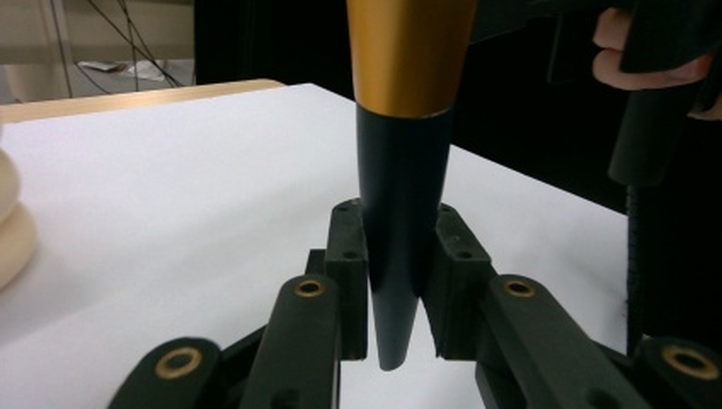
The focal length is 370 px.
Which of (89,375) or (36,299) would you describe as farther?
(36,299)

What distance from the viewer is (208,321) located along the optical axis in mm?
203

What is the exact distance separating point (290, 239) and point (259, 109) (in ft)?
0.873

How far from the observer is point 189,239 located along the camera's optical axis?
254mm

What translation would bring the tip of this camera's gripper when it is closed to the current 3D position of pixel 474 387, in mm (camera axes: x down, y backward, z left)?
(95, -93, -54)

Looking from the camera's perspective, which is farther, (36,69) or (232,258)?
(36,69)

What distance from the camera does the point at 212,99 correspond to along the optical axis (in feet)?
1.560

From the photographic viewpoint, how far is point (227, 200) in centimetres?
30.1

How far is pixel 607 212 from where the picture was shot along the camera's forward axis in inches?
17.70

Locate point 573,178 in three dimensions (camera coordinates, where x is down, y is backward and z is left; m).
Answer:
(-0.060, -0.821, -0.473)

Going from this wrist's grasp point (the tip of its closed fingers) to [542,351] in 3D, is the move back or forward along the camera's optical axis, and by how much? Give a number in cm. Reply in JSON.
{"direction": "back", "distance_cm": 6.0}

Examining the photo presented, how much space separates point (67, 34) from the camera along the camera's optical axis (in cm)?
135.3

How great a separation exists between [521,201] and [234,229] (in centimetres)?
31.7

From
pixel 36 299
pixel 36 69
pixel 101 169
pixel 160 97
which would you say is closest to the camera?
pixel 36 299

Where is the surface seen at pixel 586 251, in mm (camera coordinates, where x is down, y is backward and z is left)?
(46, -361, -222)

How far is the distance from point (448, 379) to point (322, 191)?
19.8cm

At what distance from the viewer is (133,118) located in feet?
1.263

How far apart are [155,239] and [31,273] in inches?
2.53

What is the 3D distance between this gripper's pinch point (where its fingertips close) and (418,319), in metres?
0.146

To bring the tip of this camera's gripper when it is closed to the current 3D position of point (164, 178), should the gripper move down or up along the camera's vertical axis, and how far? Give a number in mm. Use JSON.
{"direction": "up", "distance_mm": 30}

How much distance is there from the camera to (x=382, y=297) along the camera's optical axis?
9.1 centimetres

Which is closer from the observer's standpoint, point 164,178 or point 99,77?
point 164,178

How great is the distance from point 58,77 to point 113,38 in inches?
9.95

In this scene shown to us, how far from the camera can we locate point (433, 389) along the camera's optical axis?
0.200m

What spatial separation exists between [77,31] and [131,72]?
100.8 cm

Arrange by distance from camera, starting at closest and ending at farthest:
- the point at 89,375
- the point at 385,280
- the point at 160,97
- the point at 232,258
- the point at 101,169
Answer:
1. the point at 385,280
2. the point at 89,375
3. the point at 232,258
4. the point at 101,169
5. the point at 160,97

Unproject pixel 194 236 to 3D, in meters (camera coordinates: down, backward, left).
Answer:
(0.022, -0.258, 0.116)
